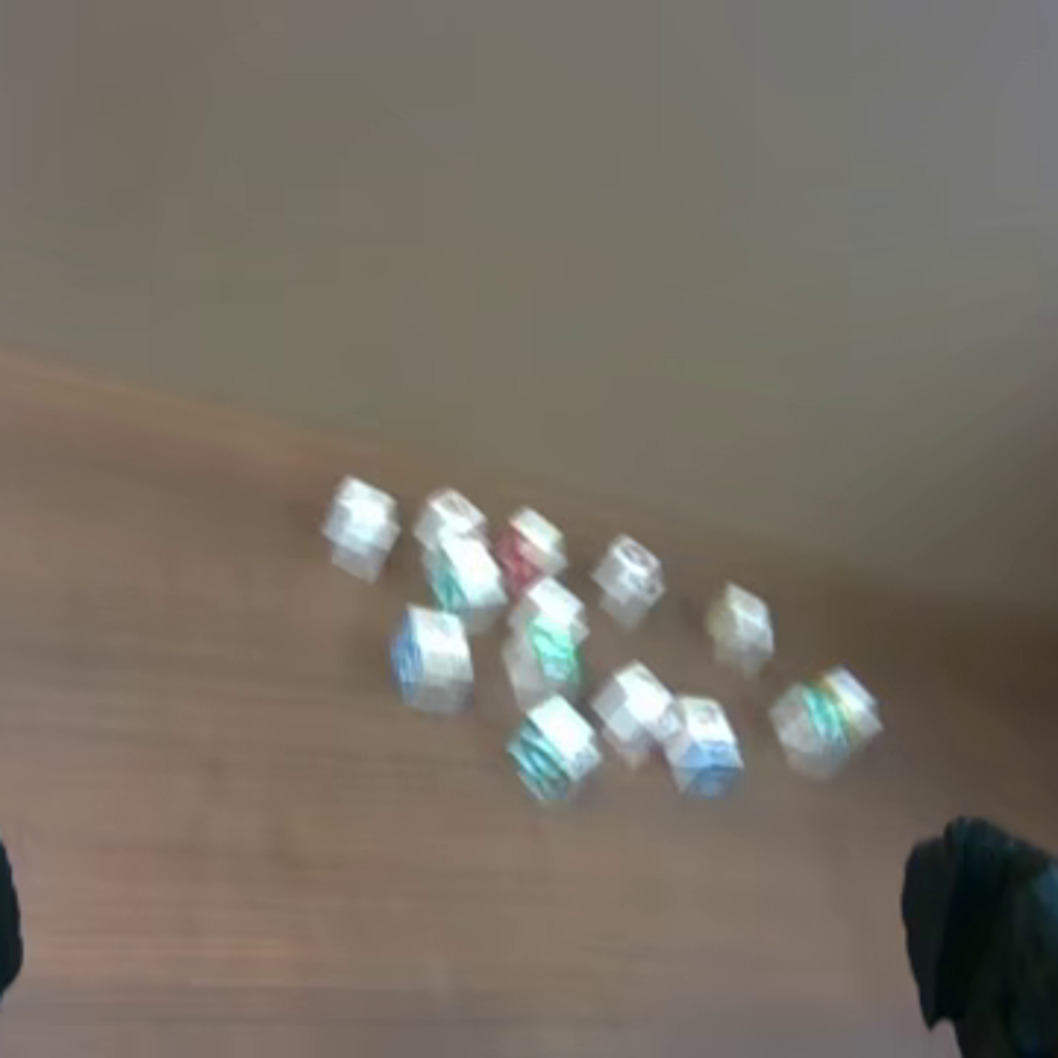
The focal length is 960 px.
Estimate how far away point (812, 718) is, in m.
0.617
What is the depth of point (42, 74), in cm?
49.4
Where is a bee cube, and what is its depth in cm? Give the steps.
Pixel: (430, 650)
Edge pixels: (432, 612), (432, 709)
Size in the image = 709 - 612 = 97 px
Real size ≈ 5.3 cm
Depth = focal length * real size / size in the image = 960 * 5.3 / 97 = 52.5 cm
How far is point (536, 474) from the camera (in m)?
0.724
